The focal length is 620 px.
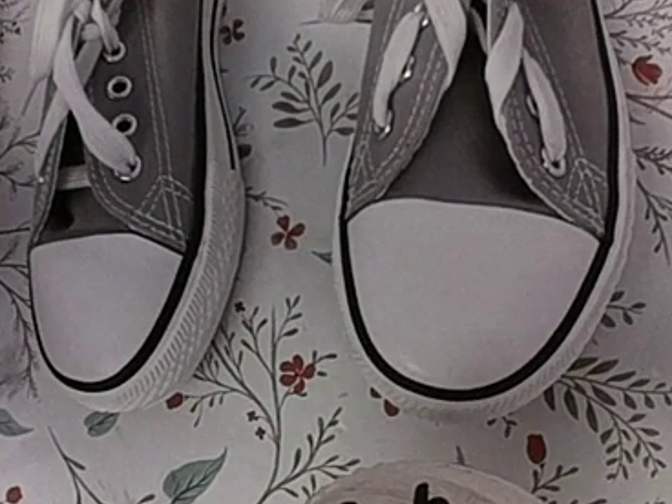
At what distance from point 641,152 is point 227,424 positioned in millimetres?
172

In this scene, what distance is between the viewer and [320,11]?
0.220m

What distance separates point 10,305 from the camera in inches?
10.15

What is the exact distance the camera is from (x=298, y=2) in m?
0.242

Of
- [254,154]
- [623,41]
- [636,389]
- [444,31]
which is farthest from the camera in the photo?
[254,154]

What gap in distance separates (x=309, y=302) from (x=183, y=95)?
0.272 ft

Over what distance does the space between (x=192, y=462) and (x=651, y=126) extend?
0.201 meters

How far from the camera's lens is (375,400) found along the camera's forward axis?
20.1 centimetres

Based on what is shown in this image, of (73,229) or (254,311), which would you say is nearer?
(73,229)

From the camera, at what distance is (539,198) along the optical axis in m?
0.155

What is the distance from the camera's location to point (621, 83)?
179mm

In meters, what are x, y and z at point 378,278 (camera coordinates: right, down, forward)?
(0.011, 0.007, 0.165)

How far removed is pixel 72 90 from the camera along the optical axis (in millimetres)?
187

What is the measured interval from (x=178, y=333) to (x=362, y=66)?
11.8 cm

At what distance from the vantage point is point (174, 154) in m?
0.198

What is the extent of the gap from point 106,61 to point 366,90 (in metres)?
0.091

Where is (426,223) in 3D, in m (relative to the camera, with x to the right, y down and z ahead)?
(0.023, -0.007, 0.160)

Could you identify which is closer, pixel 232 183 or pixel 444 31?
pixel 444 31

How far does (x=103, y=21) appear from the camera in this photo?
195 mm

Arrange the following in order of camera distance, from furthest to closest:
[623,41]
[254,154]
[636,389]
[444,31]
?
[254,154]
[623,41]
[636,389]
[444,31]

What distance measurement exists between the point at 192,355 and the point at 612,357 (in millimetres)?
134

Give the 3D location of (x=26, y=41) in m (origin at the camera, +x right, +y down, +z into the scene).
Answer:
(-0.167, -0.109, 0.291)

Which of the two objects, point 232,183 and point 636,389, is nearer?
point 636,389
